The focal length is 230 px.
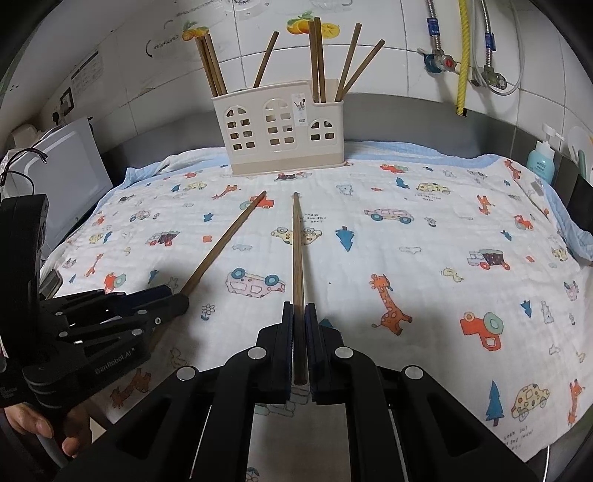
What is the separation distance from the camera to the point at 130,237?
273 mm

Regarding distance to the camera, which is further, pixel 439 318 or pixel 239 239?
pixel 239 239

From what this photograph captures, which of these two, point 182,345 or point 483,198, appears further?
point 483,198

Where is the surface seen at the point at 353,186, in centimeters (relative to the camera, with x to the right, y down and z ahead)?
(7.6, -8.9, 29.3)

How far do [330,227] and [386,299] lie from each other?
0.10 m

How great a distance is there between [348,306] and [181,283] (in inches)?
6.05

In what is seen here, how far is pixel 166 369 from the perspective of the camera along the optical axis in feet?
0.44

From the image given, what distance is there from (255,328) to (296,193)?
18.8cm

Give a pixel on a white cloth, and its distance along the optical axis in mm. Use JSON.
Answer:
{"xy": [426, 260], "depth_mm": 185}

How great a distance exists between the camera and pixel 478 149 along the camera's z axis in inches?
14.18

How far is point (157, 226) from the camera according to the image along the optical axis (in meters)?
0.28

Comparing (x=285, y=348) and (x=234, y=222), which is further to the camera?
(x=234, y=222)

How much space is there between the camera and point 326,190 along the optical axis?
28.9 centimetres

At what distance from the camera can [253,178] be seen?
0.34 meters

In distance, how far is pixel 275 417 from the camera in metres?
0.11

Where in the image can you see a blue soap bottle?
(542,163)

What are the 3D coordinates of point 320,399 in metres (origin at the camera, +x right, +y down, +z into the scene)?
(0.008, 0.050, 0.065)

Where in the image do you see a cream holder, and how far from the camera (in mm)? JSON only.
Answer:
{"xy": [282, 130], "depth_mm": 305}

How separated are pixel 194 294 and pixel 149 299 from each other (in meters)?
0.04

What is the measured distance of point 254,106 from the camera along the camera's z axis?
278 millimetres

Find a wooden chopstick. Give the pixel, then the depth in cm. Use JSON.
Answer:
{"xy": [226, 241], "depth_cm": 23.5}
